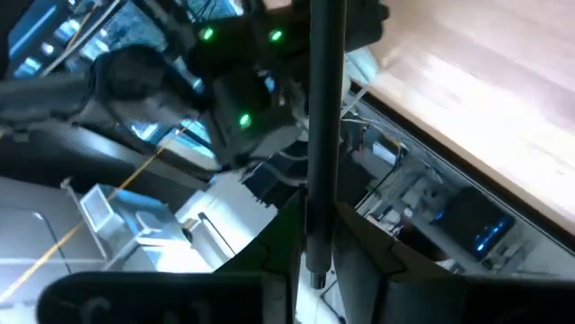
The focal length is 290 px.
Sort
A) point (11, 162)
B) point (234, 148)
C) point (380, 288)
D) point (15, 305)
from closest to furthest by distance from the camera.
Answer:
point (380, 288)
point (234, 148)
point (15, 305)
point (11, 162)

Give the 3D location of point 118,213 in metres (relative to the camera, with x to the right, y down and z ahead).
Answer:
(-1.828, 0.517, 3.066)

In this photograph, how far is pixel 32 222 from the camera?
2.793m

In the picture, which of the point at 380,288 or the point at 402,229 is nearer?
the point at 380,288

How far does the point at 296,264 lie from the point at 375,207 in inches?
132.98

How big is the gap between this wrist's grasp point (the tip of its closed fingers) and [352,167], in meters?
3.767

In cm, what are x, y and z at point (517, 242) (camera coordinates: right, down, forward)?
(196.1, 67.0, 248.6)

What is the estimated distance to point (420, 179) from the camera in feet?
9.935

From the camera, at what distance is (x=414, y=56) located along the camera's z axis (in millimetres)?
373

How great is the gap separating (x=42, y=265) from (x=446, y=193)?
3744mm

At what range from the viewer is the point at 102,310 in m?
0.037

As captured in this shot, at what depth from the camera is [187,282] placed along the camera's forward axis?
0.116ft

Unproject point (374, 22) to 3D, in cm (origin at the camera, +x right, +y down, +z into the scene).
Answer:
(6.7, -11.3, 22.9)

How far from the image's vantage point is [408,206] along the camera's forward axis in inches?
116.47

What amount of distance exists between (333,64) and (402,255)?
0.056 meters

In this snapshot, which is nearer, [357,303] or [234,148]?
[357,303]

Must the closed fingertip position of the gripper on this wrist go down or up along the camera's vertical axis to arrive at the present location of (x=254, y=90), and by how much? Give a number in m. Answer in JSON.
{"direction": "up", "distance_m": 0.080}

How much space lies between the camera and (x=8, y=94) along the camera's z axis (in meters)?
0.272

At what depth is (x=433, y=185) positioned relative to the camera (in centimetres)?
287.4

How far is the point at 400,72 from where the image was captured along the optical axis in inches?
16.87

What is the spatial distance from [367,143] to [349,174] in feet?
1.462

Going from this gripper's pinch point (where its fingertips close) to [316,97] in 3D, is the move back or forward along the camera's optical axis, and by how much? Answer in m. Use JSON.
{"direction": "back", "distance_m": 0.019}

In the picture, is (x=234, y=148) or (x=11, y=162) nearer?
(x=234, y=148)

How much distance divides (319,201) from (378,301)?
0.043 metres

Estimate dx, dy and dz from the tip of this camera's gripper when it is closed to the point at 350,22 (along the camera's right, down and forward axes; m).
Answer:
(0.037, -0.129, 0.114)

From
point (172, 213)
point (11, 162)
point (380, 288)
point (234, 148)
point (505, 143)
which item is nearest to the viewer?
point (380, 288)

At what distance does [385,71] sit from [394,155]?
9.726 ft
